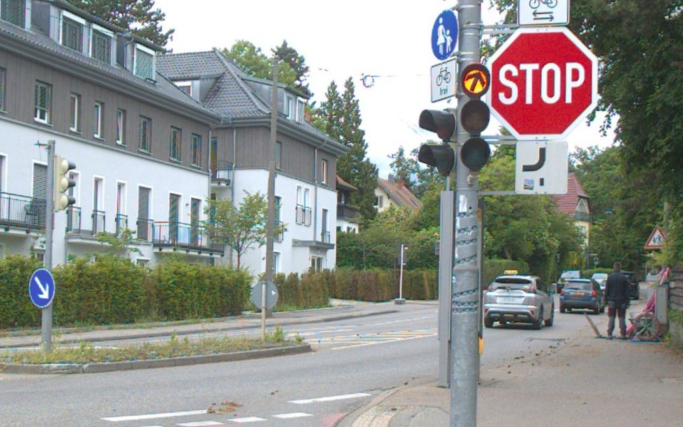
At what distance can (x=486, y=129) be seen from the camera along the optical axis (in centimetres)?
877

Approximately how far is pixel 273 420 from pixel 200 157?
42235mm

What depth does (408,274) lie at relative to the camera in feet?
209

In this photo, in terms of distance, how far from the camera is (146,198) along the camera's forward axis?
48.2 metres

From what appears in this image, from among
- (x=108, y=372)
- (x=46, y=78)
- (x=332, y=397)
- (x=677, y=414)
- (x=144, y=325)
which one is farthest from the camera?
(x=46, y=78)

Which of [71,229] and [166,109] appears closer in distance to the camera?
[71,229]

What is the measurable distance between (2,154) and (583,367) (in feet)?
85.8

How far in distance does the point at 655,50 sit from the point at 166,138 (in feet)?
109

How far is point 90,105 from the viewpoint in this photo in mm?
43611

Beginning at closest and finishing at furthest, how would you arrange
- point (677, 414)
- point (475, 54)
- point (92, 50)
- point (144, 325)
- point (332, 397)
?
point (475, 54)
point (677, 414)
point (332, 397)
point (144, 325)
point (92, 50)

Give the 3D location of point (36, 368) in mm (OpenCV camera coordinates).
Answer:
(-4674, 2258, 16164)

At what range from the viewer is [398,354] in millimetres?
21842

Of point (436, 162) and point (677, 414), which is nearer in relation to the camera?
point (436, 162)

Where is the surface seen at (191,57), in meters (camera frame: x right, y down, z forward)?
(-9.41, -9.30, 67.56)

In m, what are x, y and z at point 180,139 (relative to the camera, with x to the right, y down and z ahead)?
(-7.72, -3.39, 51.39)

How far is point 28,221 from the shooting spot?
3957 centimetres

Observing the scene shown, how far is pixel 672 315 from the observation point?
25.0 metres

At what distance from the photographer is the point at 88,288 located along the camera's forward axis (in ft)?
106

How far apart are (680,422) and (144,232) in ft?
125

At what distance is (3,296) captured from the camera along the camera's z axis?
2960 cm

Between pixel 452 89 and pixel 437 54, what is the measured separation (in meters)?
0.30

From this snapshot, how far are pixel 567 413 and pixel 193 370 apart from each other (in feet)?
23.3
